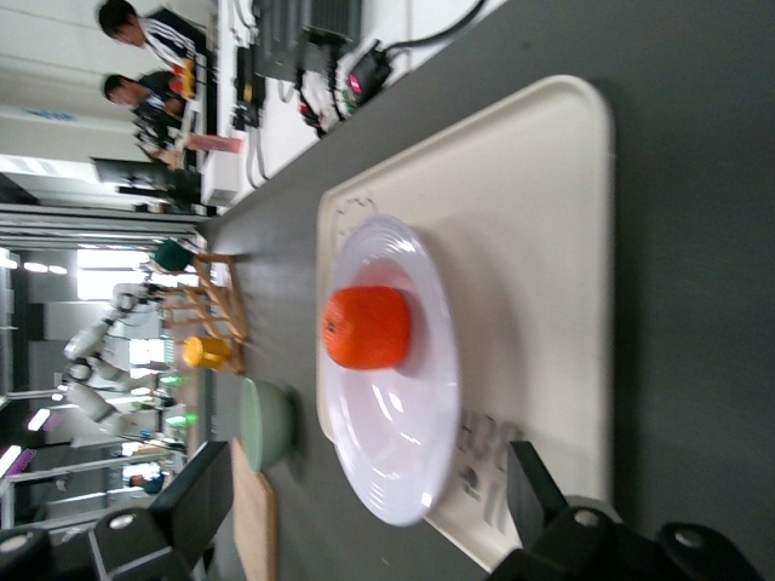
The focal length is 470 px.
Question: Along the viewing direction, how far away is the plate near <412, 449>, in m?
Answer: 0.358 m

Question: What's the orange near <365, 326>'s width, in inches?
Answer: 2.7 in

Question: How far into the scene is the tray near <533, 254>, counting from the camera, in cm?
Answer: 25.3 cm

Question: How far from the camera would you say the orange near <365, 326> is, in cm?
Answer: 33.9 cm

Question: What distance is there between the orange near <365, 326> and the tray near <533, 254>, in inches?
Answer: 5.4 in

